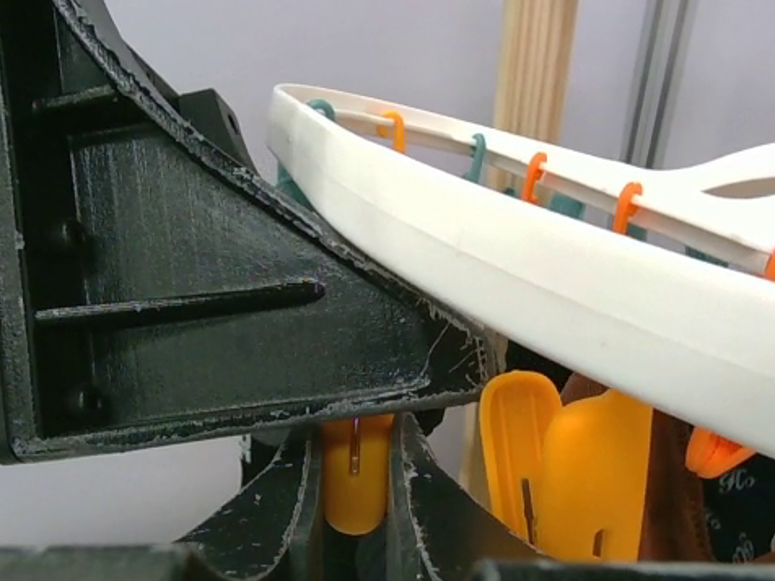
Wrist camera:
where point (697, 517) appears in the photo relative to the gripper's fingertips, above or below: below
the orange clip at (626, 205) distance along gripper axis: 92 millimeters
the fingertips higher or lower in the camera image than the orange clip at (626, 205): lower
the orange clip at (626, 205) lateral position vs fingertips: 87 millimeters right
